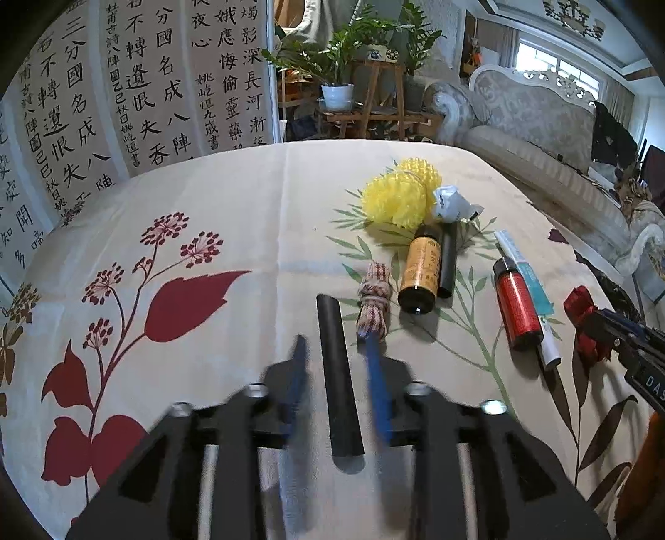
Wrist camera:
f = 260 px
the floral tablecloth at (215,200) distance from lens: 24.0 centimetres.
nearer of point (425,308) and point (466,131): Point (425,308).
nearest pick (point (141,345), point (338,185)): Point (141,345).
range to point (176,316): 14.6 centimetres.
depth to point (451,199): 19.0 centimetres.
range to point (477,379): 12.4 centimetres.
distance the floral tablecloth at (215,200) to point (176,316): 14.6 centimetres.
